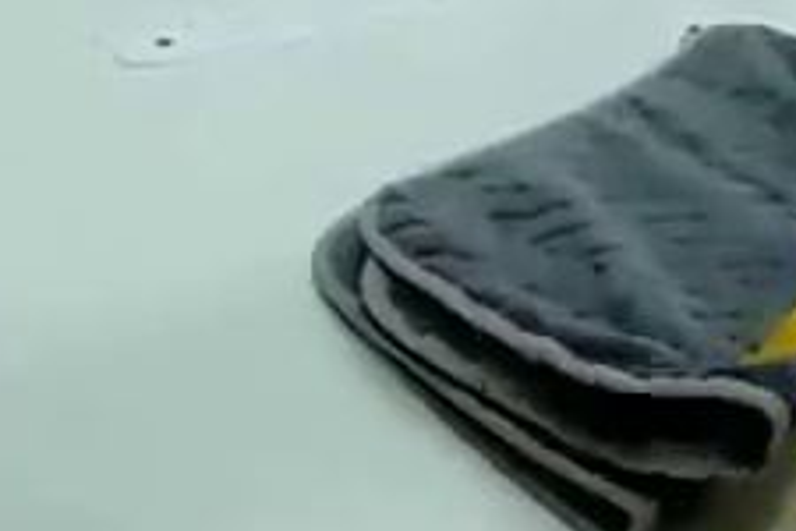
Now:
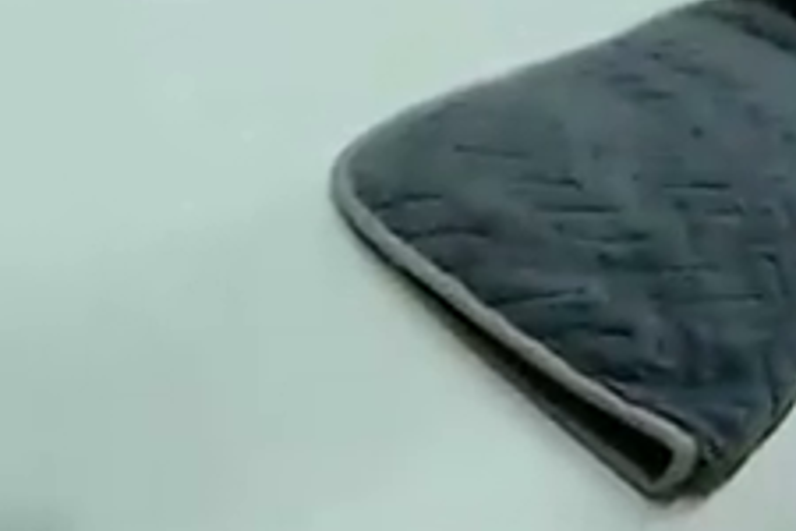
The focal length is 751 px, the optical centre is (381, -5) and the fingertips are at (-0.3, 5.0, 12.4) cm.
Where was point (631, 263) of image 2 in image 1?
[617, 309]
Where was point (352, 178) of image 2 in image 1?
[331, 260]
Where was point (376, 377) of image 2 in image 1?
[359, 437]
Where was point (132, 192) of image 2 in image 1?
[123, 261]
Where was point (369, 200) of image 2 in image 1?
[351, 272]
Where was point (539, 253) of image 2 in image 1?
[520, 312]
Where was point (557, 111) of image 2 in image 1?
[542, 171]
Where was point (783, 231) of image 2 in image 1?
[762, 279]
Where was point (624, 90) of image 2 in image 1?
[607, 149]
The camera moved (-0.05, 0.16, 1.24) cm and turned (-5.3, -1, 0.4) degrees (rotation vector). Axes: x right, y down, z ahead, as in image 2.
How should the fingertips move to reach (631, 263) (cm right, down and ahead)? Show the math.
Match in image 1: (617, 309)
Lens distortion: too large to triangulate
Depth by eye ~ 20.8 cm
Right of the camera ~ 7.5 cm
Down from the camera ~ 8.1 cm
From the fingertips = (right, down, depth) - fingertips = (7.5, 8.1, 20.8) - (-0.3, 5.0, 12.4) = (7.8, 3.1, 8.4) cm
Would the fingertips close on that exact spot? no
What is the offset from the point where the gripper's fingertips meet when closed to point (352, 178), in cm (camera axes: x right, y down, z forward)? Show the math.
Match in image 1: (331, 260)
Lens distortion: small
Corrected for the turn = (331, 260) rotated by (5.3, 1, -0.4) degrees = (347, 184)
Disparity in y = 184 - 178 = 6 px, too small to triangulate
Depth by eye ~ 24.6 cm
Right of the camera = (x - centre x) * depth / focal length = (352 - 381) * 24.6 / 751 = -0.9 cm
Down from the camera = (y - centre y) * depth / focal length = (178 - (-5)) * 24.6 / 751 = 6.0 cm
From the fingertips = (right, down, depth) - fingertips = (-0.9, 6.0, 24.6) - (-0.3, 5.0, 12.4) = (-0.6, 1.0, 12.2) cm
Would the fingertips close on that exact spot? no
